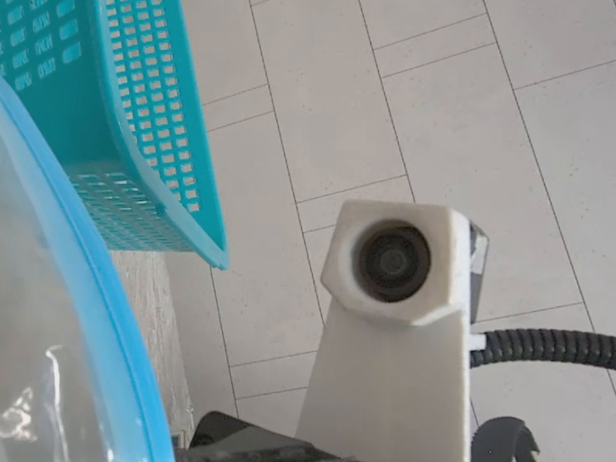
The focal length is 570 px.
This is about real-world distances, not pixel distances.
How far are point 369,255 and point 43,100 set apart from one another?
0.141 m

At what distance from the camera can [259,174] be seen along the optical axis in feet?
2.491

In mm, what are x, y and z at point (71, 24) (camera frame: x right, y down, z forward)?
(-96, -80, 218)

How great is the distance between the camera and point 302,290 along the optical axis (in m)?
0.734

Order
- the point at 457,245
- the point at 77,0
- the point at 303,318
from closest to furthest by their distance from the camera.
1. the point at 457,245
2. the point at 77,0
3. the point at 303,318

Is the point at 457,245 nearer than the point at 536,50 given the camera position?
Yes

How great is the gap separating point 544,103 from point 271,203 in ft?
1.046

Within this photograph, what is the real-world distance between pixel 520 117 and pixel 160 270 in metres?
0.447

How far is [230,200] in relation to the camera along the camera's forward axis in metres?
0.754

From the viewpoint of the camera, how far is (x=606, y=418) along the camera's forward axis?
71.5cm

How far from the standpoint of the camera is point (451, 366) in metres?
0.175

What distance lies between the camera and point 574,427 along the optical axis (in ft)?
2.341

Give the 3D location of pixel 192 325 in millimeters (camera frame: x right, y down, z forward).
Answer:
(-150, 115, 724)

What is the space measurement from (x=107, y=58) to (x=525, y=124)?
2.105 feet

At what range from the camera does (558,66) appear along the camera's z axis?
2.551 ft

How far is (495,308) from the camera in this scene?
2.401 ft

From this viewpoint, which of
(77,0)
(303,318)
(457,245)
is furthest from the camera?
(303,318)

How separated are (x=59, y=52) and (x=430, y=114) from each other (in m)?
0.605

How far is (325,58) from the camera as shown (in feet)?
2.576

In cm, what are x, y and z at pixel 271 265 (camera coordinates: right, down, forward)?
(-5.2, 4.3, 73.9)

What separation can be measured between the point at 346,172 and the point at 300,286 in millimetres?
145

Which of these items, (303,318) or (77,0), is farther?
(303,318)

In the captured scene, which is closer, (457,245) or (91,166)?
(457,245)
